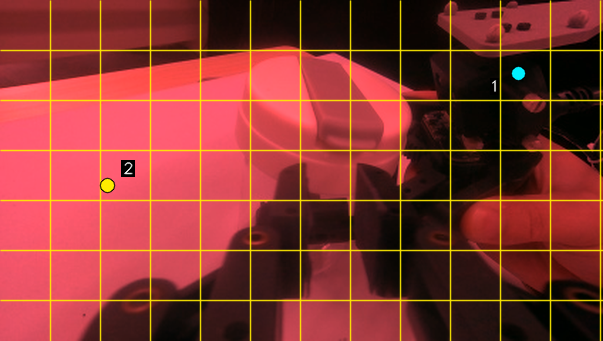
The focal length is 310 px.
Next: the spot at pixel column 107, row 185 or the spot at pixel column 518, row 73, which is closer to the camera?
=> spot at pixel column 518, row 73
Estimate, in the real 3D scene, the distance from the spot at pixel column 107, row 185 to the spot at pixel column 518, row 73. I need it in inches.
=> 9.9
